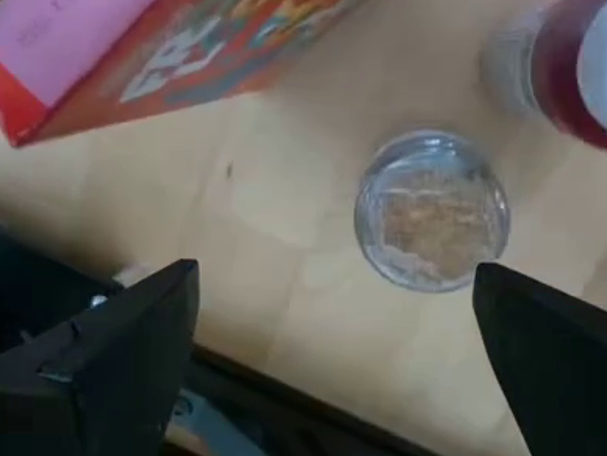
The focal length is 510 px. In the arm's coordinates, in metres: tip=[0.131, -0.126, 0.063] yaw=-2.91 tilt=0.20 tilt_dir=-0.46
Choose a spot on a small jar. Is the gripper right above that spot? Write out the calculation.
Small jar: pixel (431, 210)
Where the gripper would land: (349, 199)
Error right in the picture ≈ 0.022 m
Error up in the picture ≈ 0.011 m (measured parallel to the ground, though from here the point appears below the landing spot)
Picture right, in the arm's axes = (cos(yaw), sin(yaw)) = (cos(-2.91), sin(-2.91)) = (-0.973, -0.230)
Picture up, in the arm's axes = (-sin(yaw), cos(yaw)) = (0.230, -0.973)
Move = error right × picture right + error up × picture up = 0.022 × (-0.973, -0.230) + 0.011 × (0.230, -0.973) = (-0.019, -0.016) m
Goal = tip + move = (0.131, -0.126) + (-0.019, -0.016) = (0.112, -0.142) m
Length of the move = √((-0.019)² + (-0.016)²) = 0.025 m
Lined up (within 0.02 m)? 0.025 ≥ 0.02, so no
